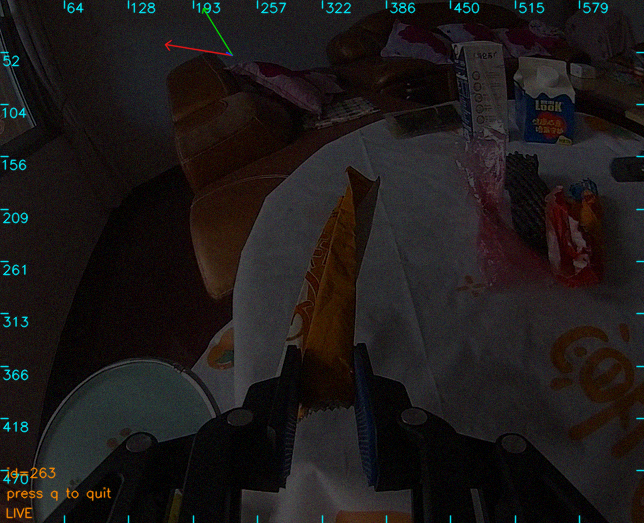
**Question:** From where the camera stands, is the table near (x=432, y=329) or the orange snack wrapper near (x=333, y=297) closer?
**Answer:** the orange snack wrapper

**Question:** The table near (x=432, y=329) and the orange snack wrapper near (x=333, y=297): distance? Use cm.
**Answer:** approx. 8.8 cm

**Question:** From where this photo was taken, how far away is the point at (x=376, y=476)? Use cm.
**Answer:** approx. 6.3 cm

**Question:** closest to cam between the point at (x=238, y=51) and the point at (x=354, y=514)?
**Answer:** the point at (x=354, y=514)

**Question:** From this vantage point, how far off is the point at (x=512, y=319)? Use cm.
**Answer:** approx. 18.2 cm

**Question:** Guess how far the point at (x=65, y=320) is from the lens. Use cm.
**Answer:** approx. 125.3 cm

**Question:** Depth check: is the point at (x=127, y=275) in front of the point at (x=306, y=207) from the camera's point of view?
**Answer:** no

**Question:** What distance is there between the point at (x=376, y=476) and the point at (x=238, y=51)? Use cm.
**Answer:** approx. 270.8 cm

